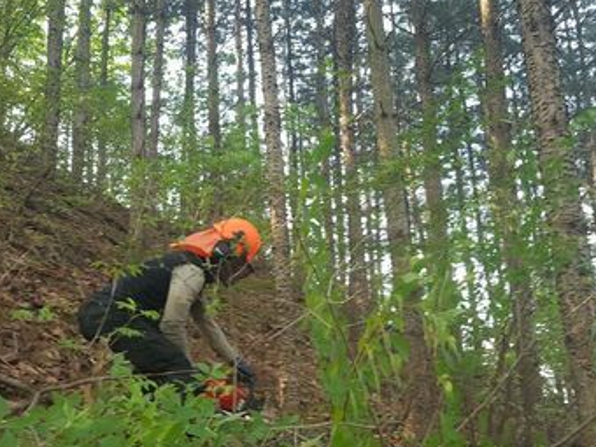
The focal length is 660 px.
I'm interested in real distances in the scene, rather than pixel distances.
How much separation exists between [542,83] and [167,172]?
12.4ft

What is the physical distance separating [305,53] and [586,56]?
423 inches

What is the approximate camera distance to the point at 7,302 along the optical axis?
528cm

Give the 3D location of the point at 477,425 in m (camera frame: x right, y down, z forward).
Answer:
(0.69, 0.77, 2.52)

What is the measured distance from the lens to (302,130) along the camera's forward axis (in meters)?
8.07

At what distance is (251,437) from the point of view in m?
2.09

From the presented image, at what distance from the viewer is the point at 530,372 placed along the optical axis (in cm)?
280

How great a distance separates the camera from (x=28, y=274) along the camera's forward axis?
243 inches

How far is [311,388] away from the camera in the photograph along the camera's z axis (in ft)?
18.5

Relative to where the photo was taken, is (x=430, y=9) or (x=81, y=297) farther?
(x=430, y=9)

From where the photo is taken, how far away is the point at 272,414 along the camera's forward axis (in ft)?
15.0

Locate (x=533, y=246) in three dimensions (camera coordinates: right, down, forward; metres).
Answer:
(0.87, 0.08, 2.42)

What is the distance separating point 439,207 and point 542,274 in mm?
607

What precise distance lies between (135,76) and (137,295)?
29.9 ft

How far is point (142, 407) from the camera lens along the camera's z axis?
2062 millimetres

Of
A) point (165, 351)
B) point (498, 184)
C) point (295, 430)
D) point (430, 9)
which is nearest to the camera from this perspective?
point (295, 430)

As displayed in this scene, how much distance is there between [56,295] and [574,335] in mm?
4365

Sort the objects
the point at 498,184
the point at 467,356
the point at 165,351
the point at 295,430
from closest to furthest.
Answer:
the point at 295,430 < the point at 467,356 < the point at 498,184 < the point at 165,351

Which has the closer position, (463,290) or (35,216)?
(463,290)

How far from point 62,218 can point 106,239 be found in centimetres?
61

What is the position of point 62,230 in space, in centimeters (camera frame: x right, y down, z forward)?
(-280, 8, 803)

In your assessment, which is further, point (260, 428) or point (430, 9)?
point (430, 9)

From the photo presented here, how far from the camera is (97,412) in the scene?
2.24 m
